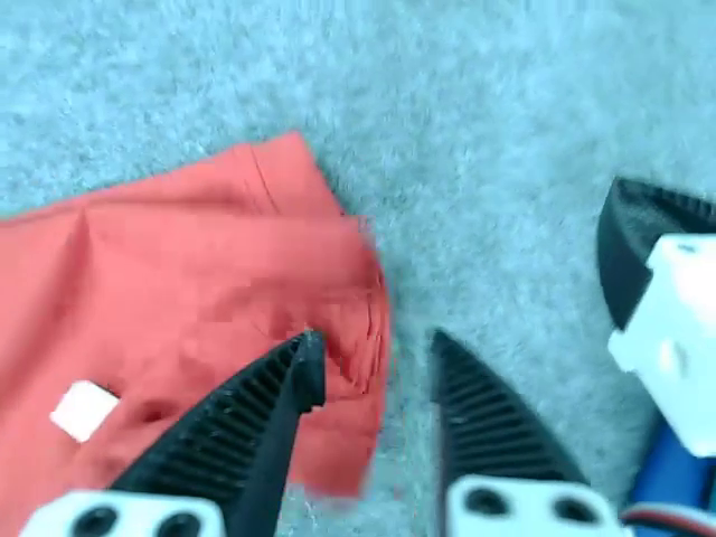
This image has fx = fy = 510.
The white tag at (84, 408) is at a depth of 19.6 centimeters.
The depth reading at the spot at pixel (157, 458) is 8.5 centimeters.
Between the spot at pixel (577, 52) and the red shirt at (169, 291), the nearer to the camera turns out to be the red shirt at (169, 291).
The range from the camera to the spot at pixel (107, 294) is 20.2 centimeters.
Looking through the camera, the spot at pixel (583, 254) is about 25.3 centimeters away.
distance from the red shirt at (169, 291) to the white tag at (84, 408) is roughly 5.4 centimeters
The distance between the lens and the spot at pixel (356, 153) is 23.0 centimeters.
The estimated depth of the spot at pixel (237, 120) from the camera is 22.0 centimeters.
